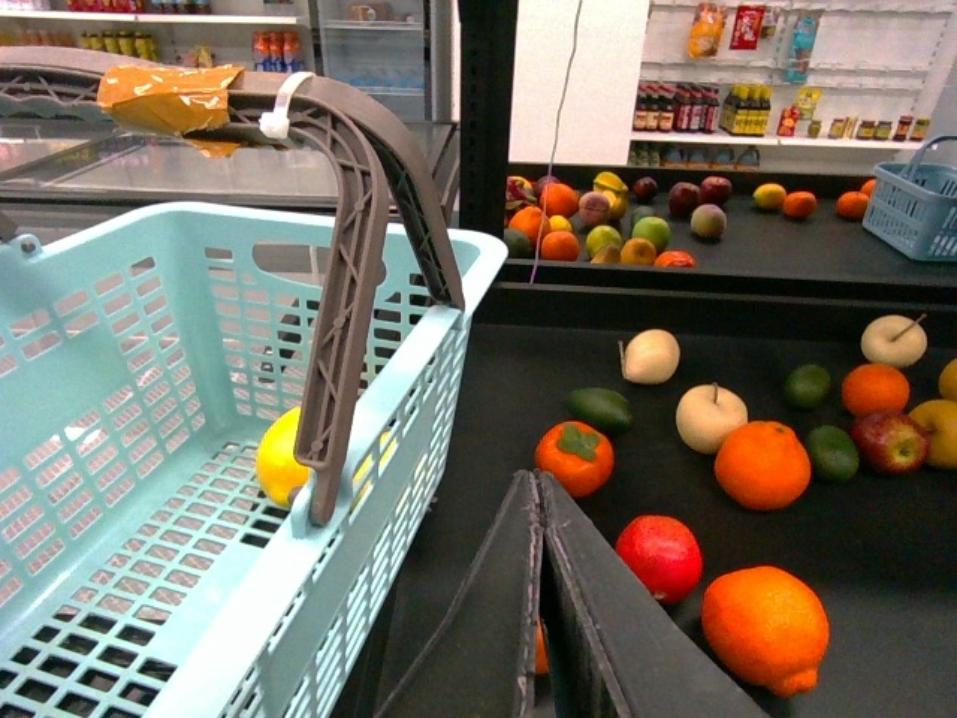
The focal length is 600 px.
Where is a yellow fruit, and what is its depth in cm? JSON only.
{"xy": [280, 474], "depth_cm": 41.6}
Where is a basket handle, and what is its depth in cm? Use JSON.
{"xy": [367, 142], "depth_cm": 19.3}
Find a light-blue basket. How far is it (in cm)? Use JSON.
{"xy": [165, 594], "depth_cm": 39.2}
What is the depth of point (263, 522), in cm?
44.2
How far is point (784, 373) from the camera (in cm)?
89.9
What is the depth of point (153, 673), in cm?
34.8
